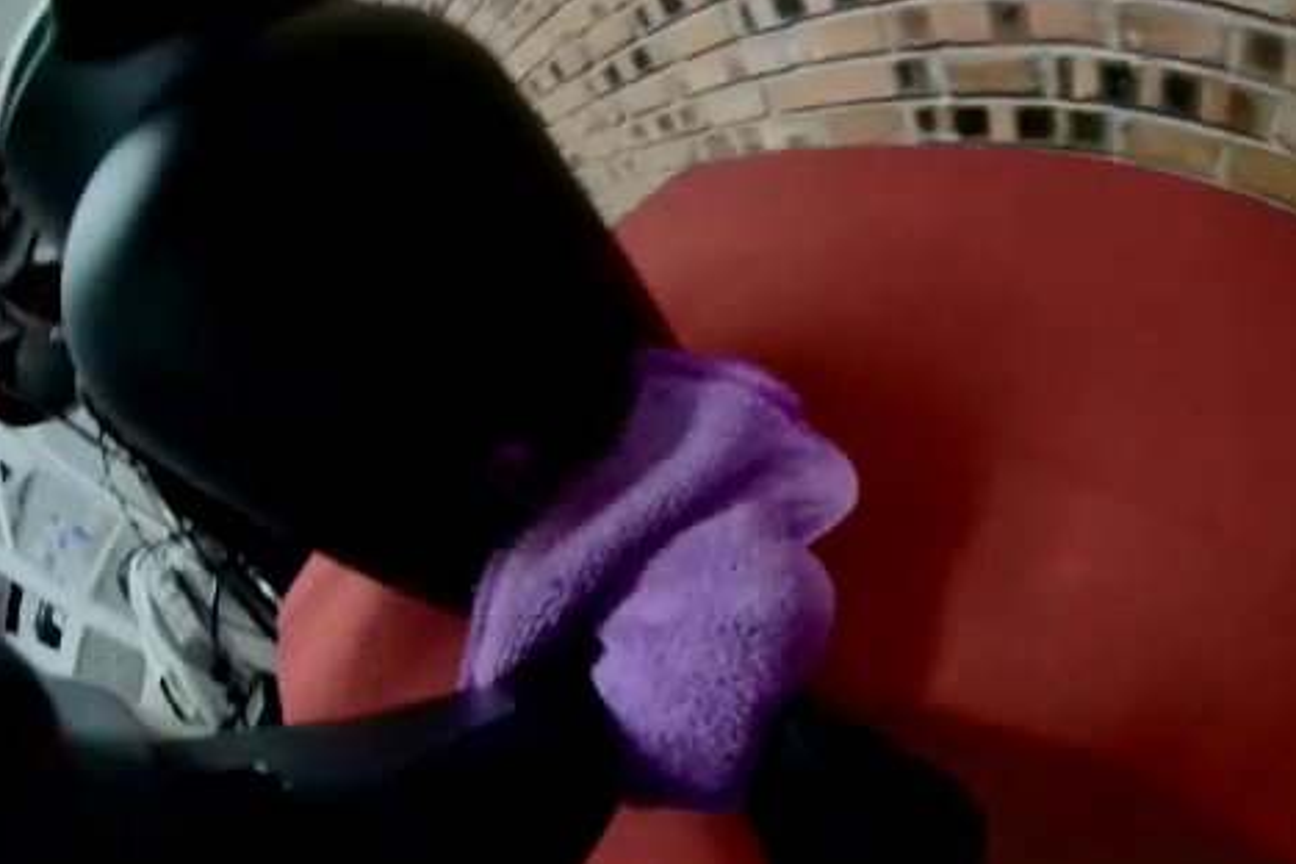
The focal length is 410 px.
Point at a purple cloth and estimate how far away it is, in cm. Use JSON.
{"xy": [688, 558], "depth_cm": 8.6}
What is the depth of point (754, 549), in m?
0.085
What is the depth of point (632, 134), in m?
0.713
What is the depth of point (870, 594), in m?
0.109
